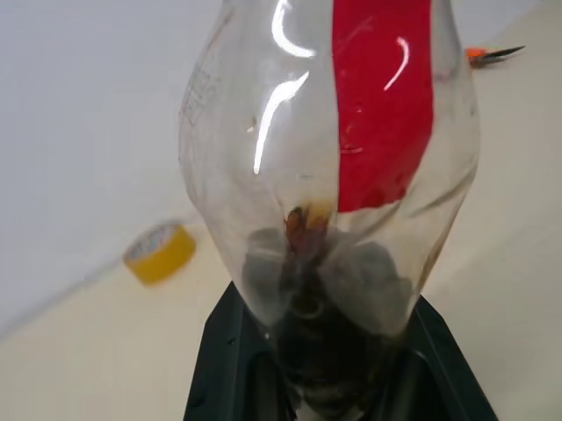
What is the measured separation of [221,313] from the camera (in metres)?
0.070

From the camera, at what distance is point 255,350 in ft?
0.211

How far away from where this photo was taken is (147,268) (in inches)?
16.61

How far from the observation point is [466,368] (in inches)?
2.49

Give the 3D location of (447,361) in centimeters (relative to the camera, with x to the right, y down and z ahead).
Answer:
(3.1, 2.8, 6.3)

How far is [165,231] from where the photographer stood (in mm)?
457

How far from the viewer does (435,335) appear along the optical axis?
2.65 inches

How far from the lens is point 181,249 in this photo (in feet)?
1.431

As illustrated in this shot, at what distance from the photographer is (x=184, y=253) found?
43.9 cm

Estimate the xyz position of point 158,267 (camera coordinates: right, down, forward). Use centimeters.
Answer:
(-15.0, 6.8, 42.3)

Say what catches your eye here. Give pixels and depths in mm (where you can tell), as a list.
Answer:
- close bottle (329, 175)
- tape roll (160, 253): 423 mm
